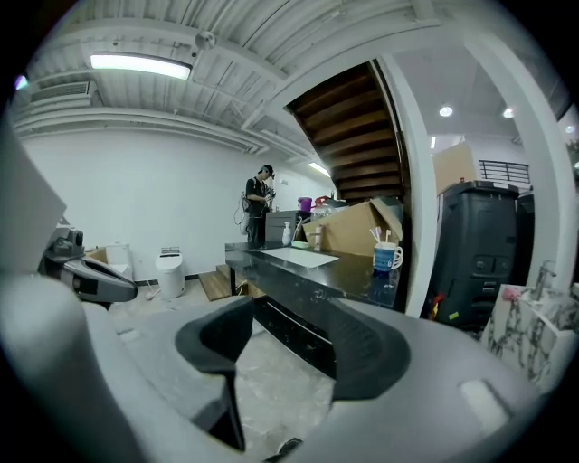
Relative to the camera, is the spot at (x=386, y=257) farther off than the toothbrush at (x=378, y=233)?
No
Give me the depth of the spot at (x=350, y=270). (in meters) Leave out the unit.
0.47
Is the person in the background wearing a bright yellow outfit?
No, the person in the background is wearing dark clothing.
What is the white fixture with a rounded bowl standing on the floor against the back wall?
It is a toilet.
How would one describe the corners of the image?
Dark, with heavy fisheye vignetting.
